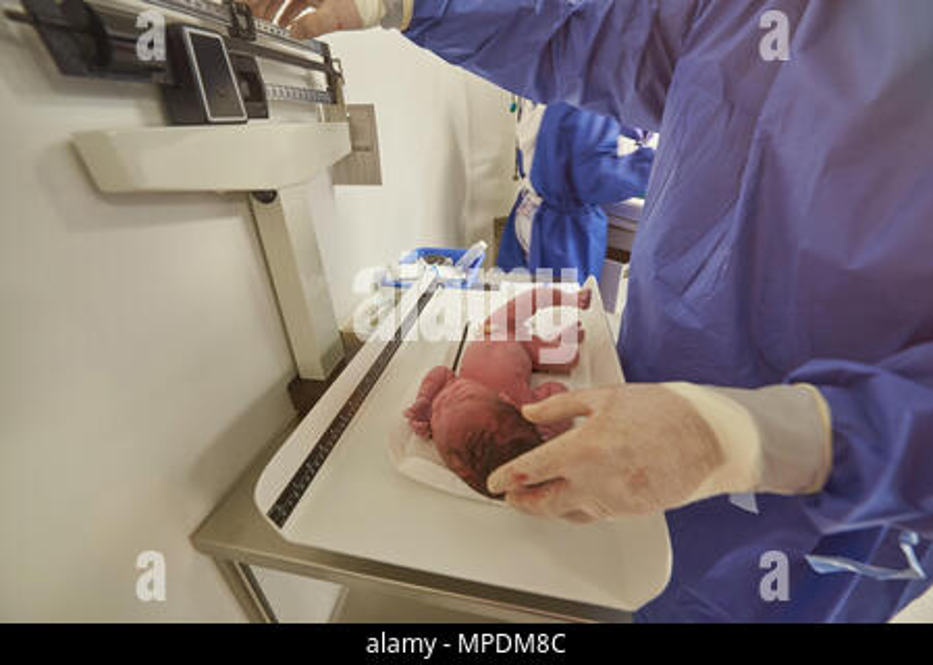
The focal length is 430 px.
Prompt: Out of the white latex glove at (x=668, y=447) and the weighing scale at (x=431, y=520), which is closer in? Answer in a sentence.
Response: The white latex glove is nearer the lens.

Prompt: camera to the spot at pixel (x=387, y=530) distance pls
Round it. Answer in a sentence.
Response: Its depth is about 17 in.

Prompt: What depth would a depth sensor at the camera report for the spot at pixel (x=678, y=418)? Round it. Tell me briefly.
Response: About 14 in from the camera.

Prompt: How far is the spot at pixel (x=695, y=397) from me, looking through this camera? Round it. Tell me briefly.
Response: About 14 in.

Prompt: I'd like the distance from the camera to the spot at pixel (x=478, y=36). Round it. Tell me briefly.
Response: Roughly 24 in.

